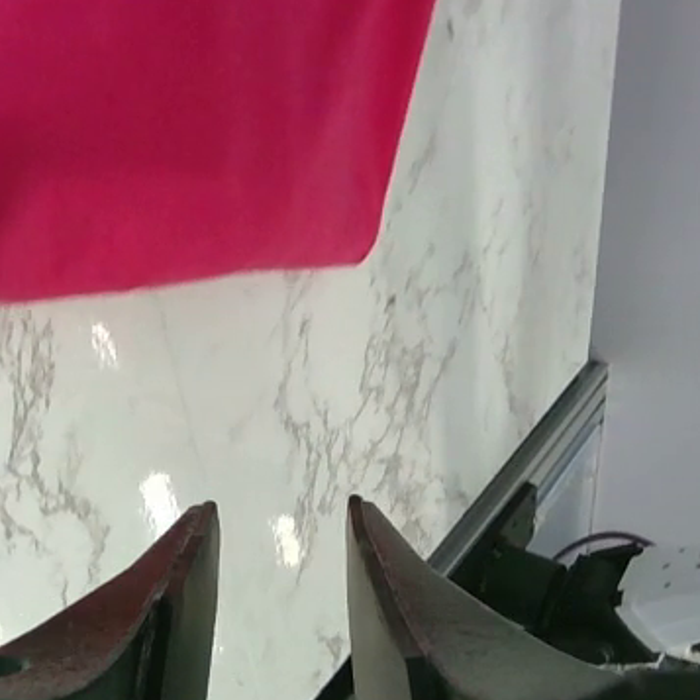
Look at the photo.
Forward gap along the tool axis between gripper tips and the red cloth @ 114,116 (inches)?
Around 5.5 in to go.
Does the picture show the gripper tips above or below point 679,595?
The gripper tips appear above point 679,595 in the picture.
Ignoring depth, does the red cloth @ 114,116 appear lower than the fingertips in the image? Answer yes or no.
No.
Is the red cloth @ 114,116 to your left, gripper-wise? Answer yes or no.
yes
